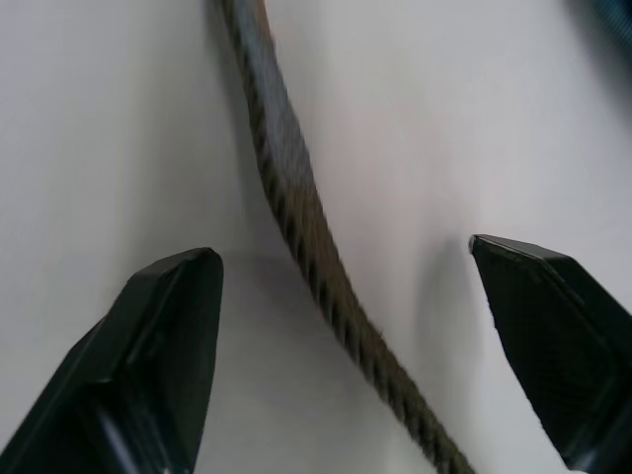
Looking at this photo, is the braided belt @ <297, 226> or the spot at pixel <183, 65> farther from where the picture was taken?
The spot at pixel <183, 65>
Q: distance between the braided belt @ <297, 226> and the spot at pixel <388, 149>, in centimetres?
4.5 centimetres
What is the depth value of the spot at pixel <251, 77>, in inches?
4.0 inches
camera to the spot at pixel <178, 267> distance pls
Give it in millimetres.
73 millimetres
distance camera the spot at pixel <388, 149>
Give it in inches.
4.5 inches
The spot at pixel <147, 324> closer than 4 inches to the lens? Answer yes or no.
Yes
